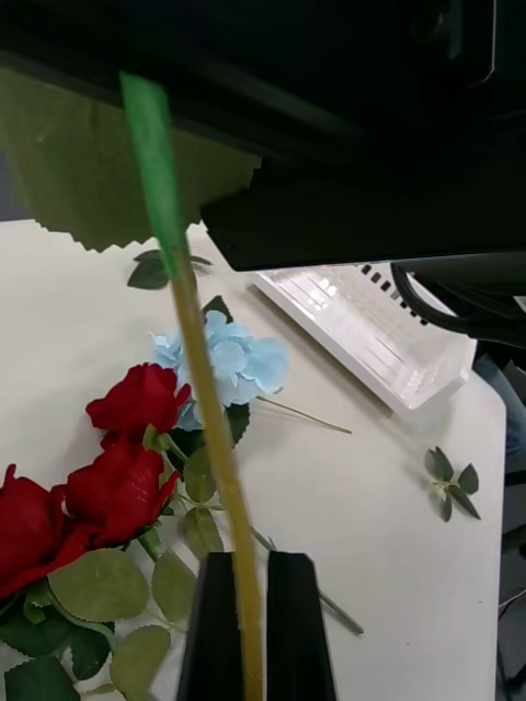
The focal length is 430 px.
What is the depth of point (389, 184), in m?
0.07
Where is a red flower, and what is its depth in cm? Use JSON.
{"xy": [33, 529], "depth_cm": 25.1}
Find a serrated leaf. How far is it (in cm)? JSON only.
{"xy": [98, 585], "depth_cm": 27.2}
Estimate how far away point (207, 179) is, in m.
0.10
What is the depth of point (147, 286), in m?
0.56
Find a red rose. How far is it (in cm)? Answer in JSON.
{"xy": [143, 395], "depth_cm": 34.5}
